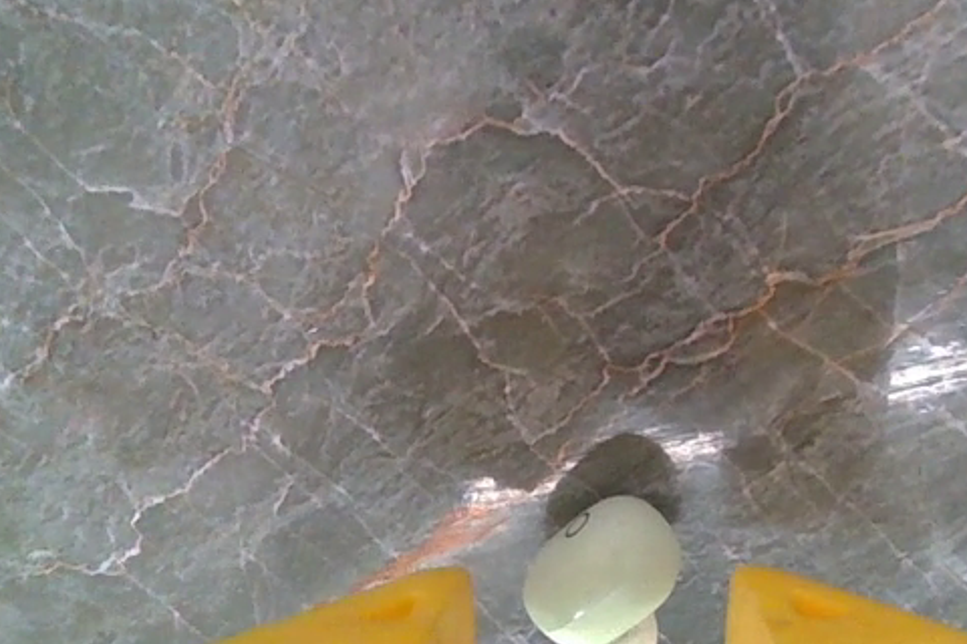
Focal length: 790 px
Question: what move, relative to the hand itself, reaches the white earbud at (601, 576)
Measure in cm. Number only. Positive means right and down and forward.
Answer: +0.0, +0.0, +0.4

